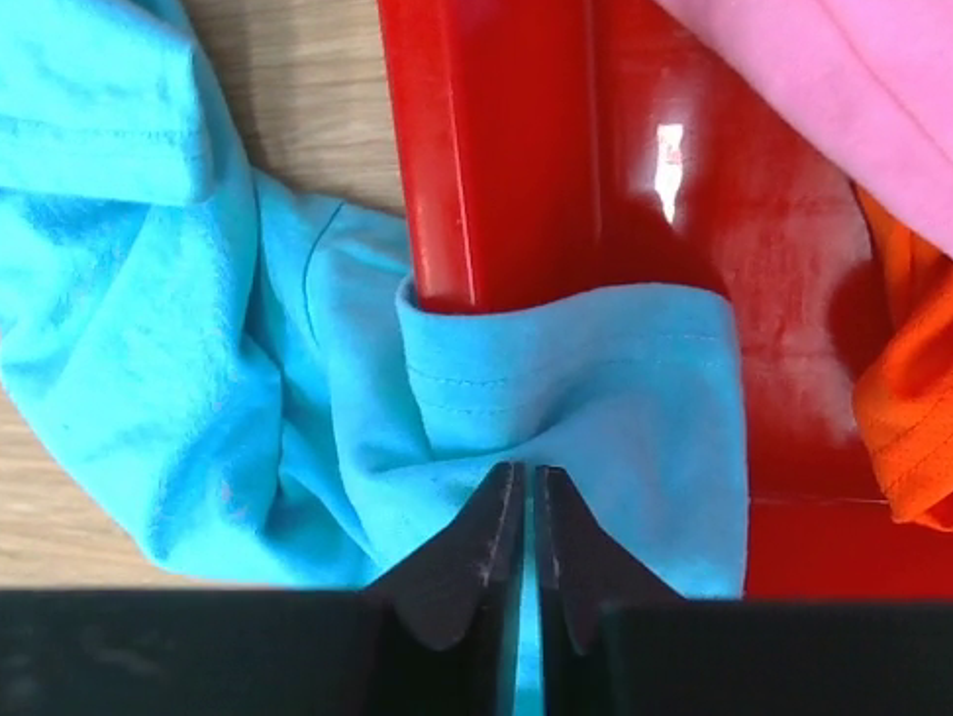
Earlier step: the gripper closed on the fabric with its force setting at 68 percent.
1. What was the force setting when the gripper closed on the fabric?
68 percent.
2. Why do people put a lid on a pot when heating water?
To trap heat so it boils faster.
3. How much does the wrist need to advance for the fingertips to be even with the turquoise-blue t-shirt at x=122, y=289 in millimetres? Return JSON.
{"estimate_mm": 72}
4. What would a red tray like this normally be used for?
Holding or carrying things.
5. Work out how far left or right the red bin at x=477, y=112 is from the claw. [millimetres] Return JSON. Use signs: + is left.
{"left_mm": 8}
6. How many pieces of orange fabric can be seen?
There is one piece of orange fabric.
7. Lateral shift needed to align the end effector with the pink t-shirt at x=928, y=93 in millimetres? Return JSON. Positive means left.
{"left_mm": -82}
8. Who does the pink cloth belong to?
Can't tell from the photo.
